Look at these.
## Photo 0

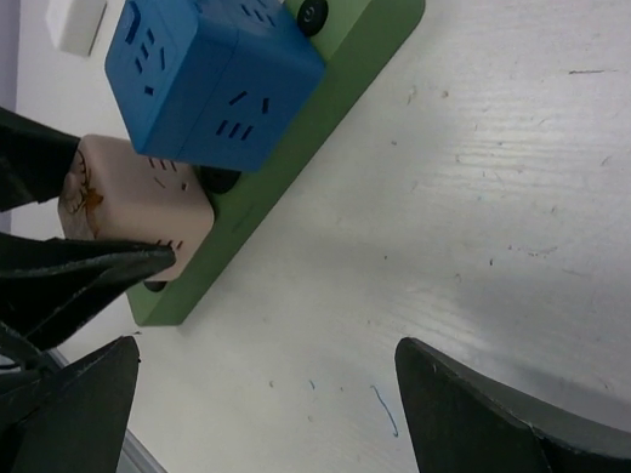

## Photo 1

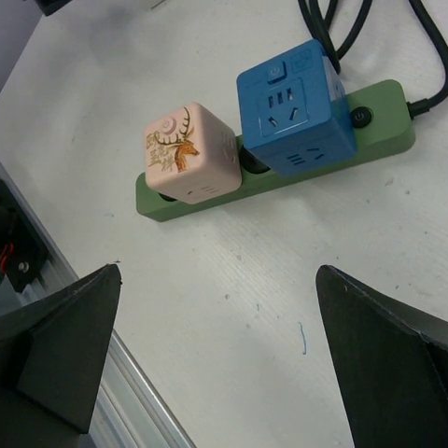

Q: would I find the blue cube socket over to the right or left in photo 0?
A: left
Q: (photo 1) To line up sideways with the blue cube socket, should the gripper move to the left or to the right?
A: right
